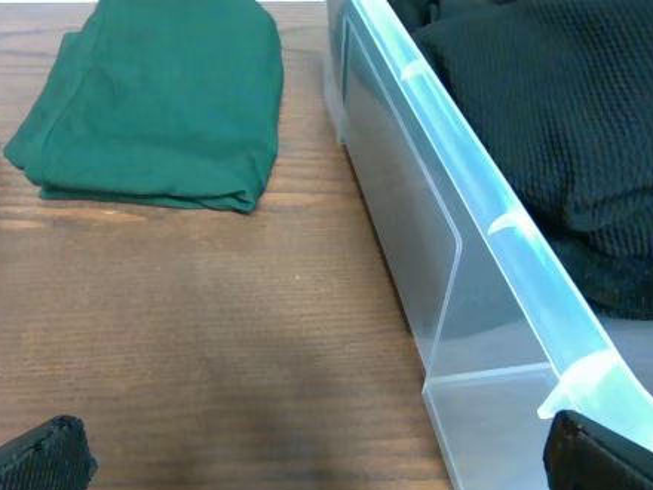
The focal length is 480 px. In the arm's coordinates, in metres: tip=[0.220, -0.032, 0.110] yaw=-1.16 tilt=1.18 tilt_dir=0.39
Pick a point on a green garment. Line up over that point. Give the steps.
Green garment: pixel (162, 97)
Spot straight below the gripper: below the image
Offset right in the image ≈ -0.096 m
Offset up in the image ≈ 0.276 m
Image right, in the arm's axes = (cos(yaw), sin(yaw)) = (cos(-1.16), sin(-1.16)) = (0.399, -0.917)
Image up, in the arm's axes = (-sin(yaw), cos(yaw)) = (0.917, 0.399)
Move = offset right × image right + offset up × image up = -0.096 × (0.399, -0.917) + 0.276 × (0.917, 0.399) = (0.215, 0.198) m
Goal = tip + move = (0.220, -0.032) + (0.215, 0.198) = (0.435, 0.166) m
Distance to move = √(0.215² + 0.198²) = 0.292 m
Lined up already (within 0.02 m)? 0.292 ≥ 0.02, so no
